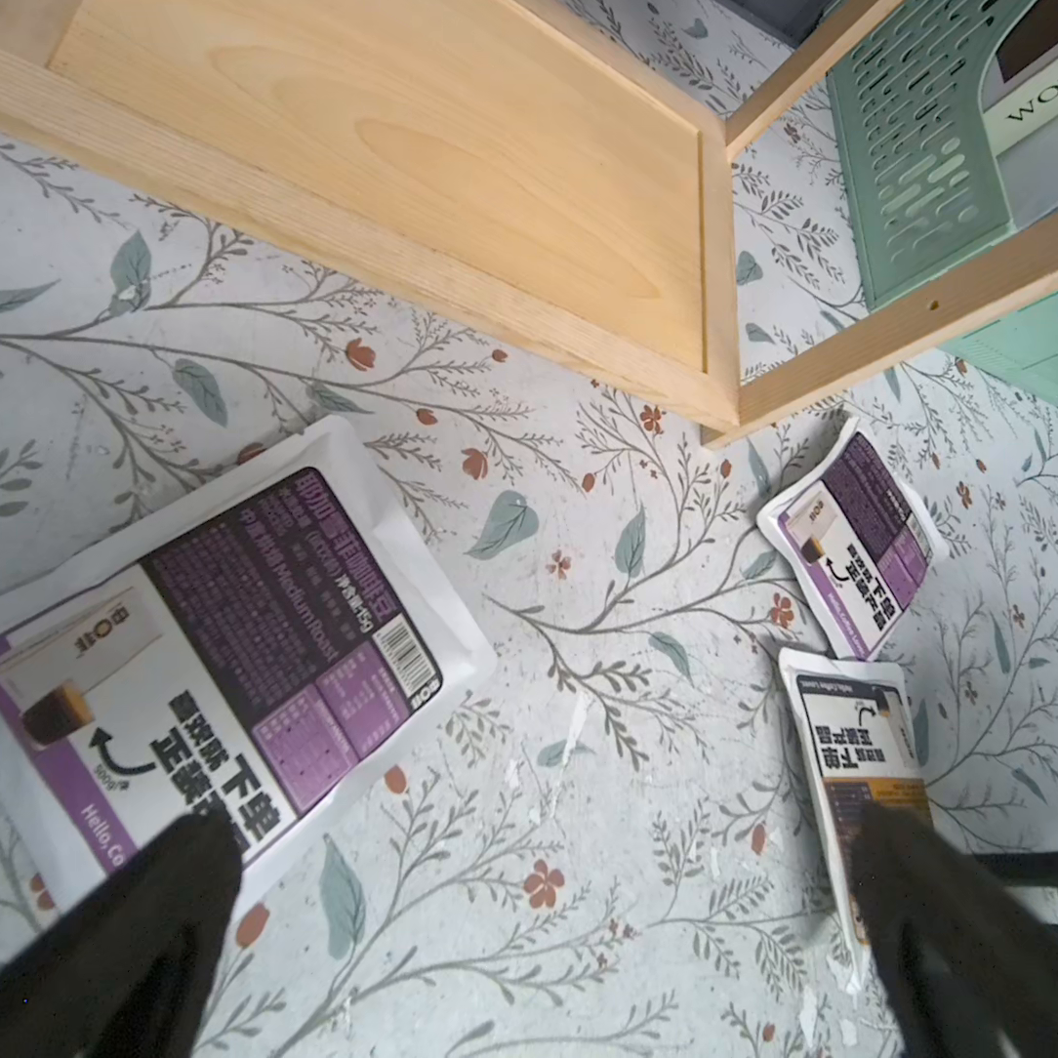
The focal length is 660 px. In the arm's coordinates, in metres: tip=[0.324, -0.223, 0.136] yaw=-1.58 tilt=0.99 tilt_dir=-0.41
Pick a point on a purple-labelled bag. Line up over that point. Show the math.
Purple-labelled bag: at (217, 660)
Spot straight below the gripper: (331, 810)
Gap right in the picture ≈ -0.036 m
Gap up in the picture ≈ 0.036 m
Picture right, in the arm's axes = (cos(yaw), sin(yaw)) = (cos(-1.58), sin(-1.58)) = (-0.009, -1.000)
Picture up, in the arm's axes = (-sin(yaw), cos(yaw)) = (1.000, -0.009)
Move = gap right × picture right + gap up × picture up = -0.036 × (-0.009, -1.000) + 0.036 × (1.000, -0.009) = (0.036, 0.036) m
New position = tip + move = (0.324, -0.223) + (0.036, 0.036) = (0.360, -0.187) m
Distance to move = √(0.036² + 0.036²) = 0.051 m
Lined up to begin with (within 0.02 m)? 0.051 ≥ 0.02, so no
